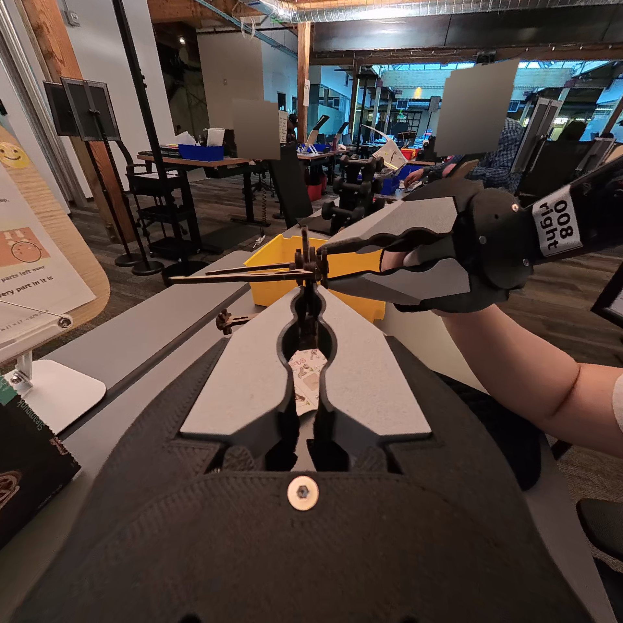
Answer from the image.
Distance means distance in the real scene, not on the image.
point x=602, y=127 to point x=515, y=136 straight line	228.6 in.
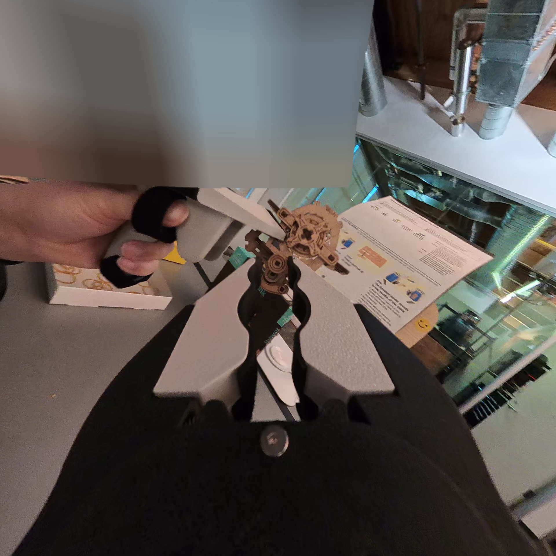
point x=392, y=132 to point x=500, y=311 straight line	168.2 in.
